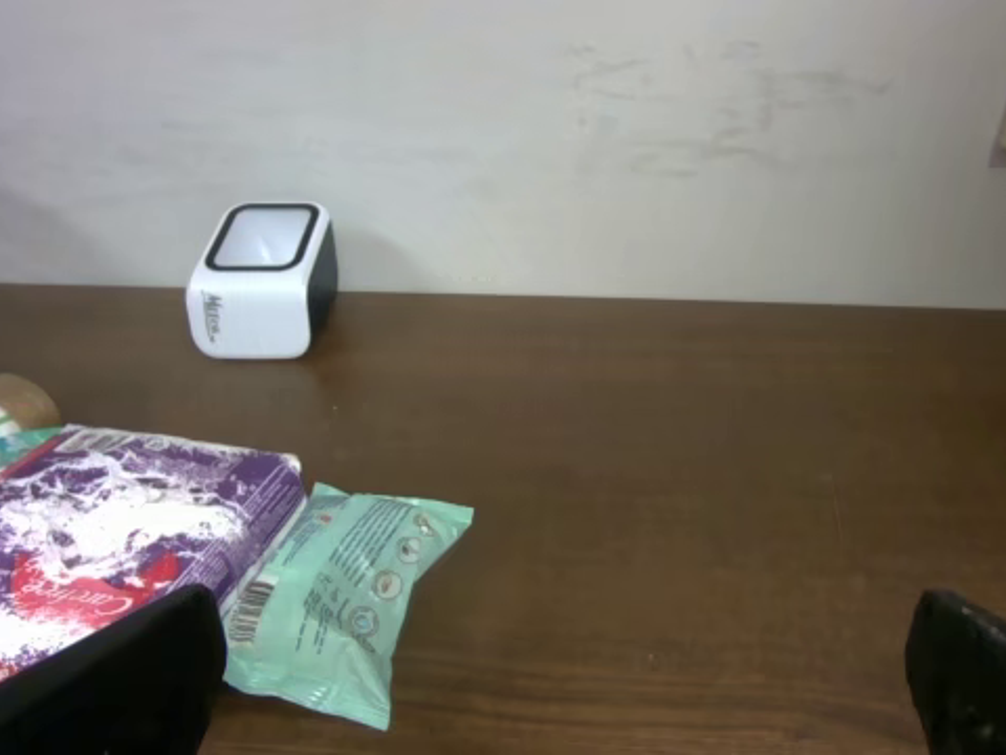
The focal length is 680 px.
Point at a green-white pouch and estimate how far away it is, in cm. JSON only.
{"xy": [315, 617], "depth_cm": 25.6}
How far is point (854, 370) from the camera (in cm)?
51.3
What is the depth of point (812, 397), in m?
0.479
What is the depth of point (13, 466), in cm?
30.6
